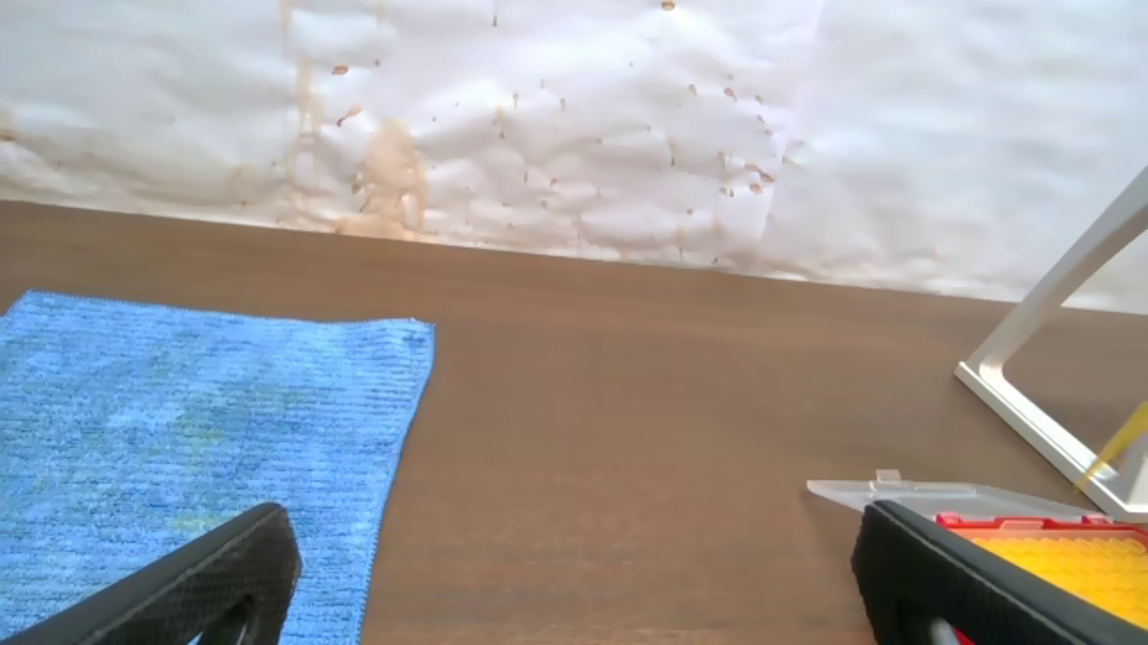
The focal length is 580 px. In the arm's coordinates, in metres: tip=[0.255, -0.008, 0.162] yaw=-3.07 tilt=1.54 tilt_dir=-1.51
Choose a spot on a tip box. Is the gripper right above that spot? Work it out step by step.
Tip box: pixel (1059, 549)
Going straight down, the gripper lands: below the image
Gap right in the image ≈ 0.239 m
Gap up in the image ≈ 0.129 m
Image right, in the arm's axes = (cos(yaw), sin(yaw)) = (cos(-3.07), sin(-3.07)) = (-0.997, -0.072)
Image up, in the arm's axes = (-sin(yaw), cos(yaw)) = (0.072, -0.997)
Move = gap right * image right + gap up * image up = 0.239 * (-0.997, -0.072) + 0.129 * (0.072, -0.997) = (-0.229, -0.146) m
New position = tip + move = (0.255, -0.008) + (-0.229, -0.146) = (0.026, -0.154) m
Length of the move = sqrt((-0.229)^2 + (-0.146)^2) = 0.272 m
Lined up (within 0.02 m)? 0.272 >= 0.02, so no
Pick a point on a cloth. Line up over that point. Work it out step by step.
Cloth: pixel (180, 447)
Going straight down, the gripper lands: below the image
Gap right in the image ≈ -0.201 m
Gap up in the image ≈ 0.165 m
Image right, in the arm's axes = (cos(yaw), sin(yaw)) = (cos(-3.07), sin(-3.07)) = (-0.997, -0.072)
Image up, in the arm's axes = (-sin(yaw), cos(yaw)) = (0.072, -0.997)
Move = gap right * image right + gap up * image up = -0.201 * (-0.997, -0.072) + 0.165 * (0.072, -0.997) = (0.212, -0.150) m
New position = tip + move = (0.255, -0.008) + (0.212, -0.150) = (0.467, -0.158) m
Length of the move = sqrt(0.212^2 + (-0.150)^2) = 0.260 m
Lined up before the move (within 0.02 m)? 0.260 >= 0.02, so no
